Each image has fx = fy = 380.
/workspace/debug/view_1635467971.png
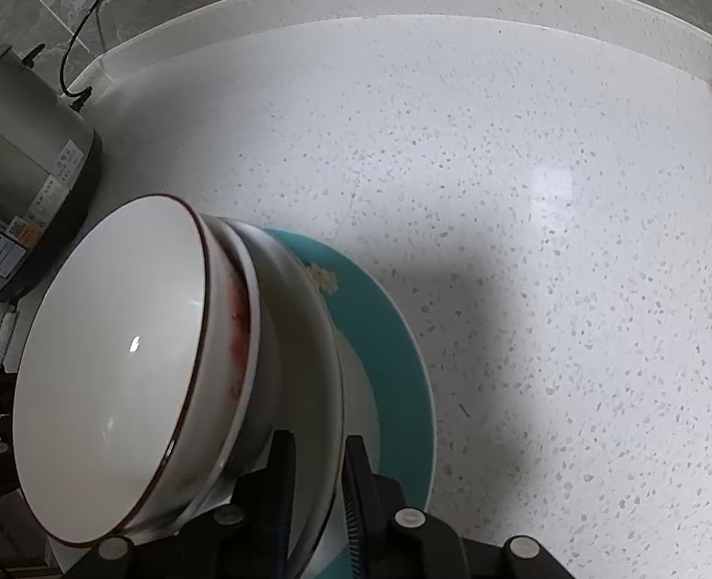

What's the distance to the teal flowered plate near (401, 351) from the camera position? I'd estimate 12.9 cm.
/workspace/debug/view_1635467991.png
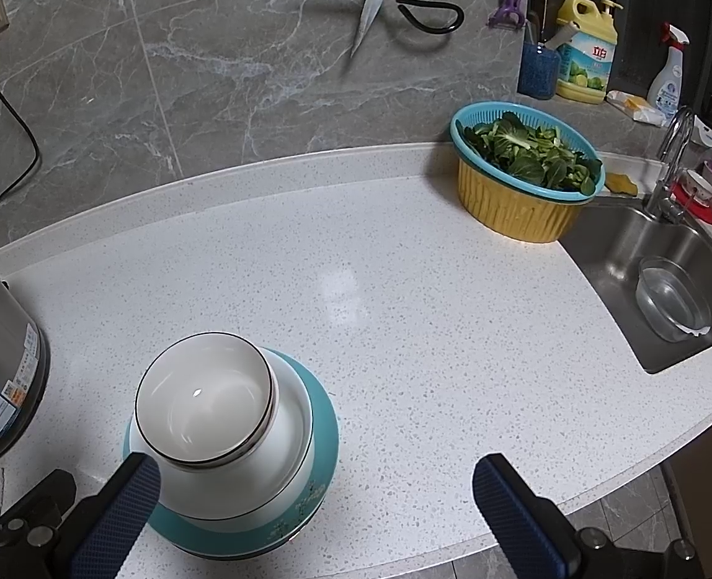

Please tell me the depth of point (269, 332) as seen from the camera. Point (269, 332) sits about 42.7 cm away.
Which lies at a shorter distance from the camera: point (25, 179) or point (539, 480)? Pretty sure it's point (539, 480).
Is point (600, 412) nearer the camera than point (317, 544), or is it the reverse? The nearer one is point (317, 544).
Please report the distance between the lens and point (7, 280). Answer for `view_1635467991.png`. I'd estimate 51.5 cm.
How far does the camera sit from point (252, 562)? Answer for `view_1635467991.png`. Looks like 25.7 cm.
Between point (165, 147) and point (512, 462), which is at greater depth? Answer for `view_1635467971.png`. I'd go with point (165, 147).
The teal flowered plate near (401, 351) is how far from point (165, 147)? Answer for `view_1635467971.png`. About 33.4 cm.
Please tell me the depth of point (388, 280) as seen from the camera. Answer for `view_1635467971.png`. 21.0 cm or so.
